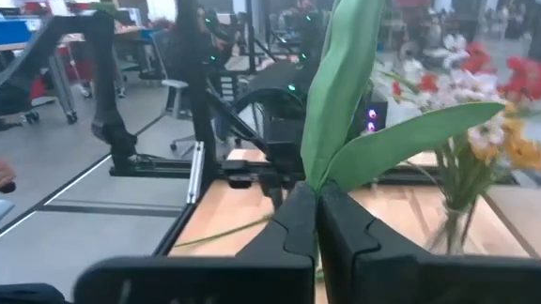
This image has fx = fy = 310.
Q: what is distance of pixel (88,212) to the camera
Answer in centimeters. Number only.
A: 208.1
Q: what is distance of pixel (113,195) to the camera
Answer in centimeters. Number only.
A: 226.3
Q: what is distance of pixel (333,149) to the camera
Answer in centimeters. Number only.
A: 10.9
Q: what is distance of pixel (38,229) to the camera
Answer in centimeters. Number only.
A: 194.5
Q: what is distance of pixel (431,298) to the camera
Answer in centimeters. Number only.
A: 3.6
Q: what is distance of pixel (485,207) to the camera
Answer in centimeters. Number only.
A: 63.6
